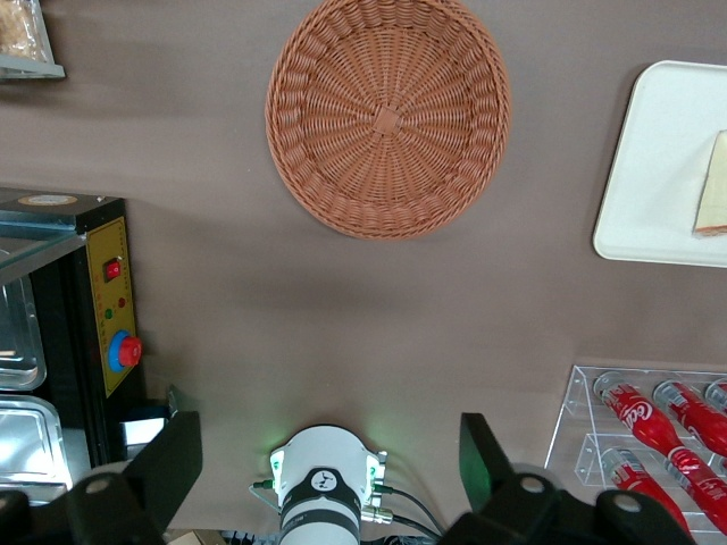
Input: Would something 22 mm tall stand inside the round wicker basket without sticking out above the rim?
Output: yep
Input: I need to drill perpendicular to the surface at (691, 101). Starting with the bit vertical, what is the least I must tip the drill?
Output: approx. 0 deg
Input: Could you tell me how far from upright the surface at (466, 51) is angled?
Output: approx. 30 deg
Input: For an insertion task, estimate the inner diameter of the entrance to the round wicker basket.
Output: approx. 276 mm
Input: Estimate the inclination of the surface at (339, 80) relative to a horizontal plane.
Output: approx. 1 deg
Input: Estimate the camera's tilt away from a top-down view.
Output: approx. 20 deg
